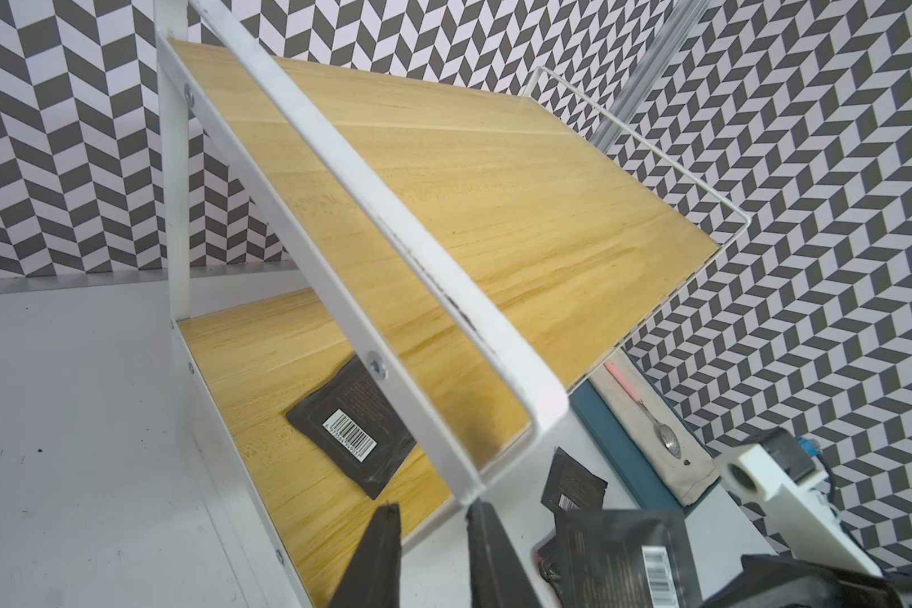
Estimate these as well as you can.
**Left/right offset of the frame bar seen at [330, 293] with respect to the end effector?
[a] left: 2 cm
[b] right: 2 cm**
a

**In the direction the gripper is pointing, how far off is the frame bar seen at [330, 293]?
[a] 6 cm
[b] 4 cm
[c] 10 cm**
b

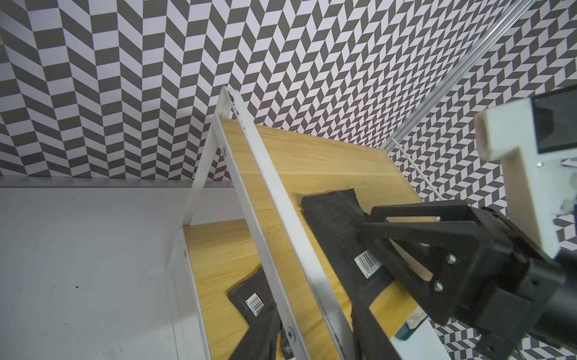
**In the direction the gripper is pointing, how far off is the white side rail seen at [288, 217]?
[a] 19 cm
[b] 2 cm
[c] 4 cm
[d] 9 cm**
c

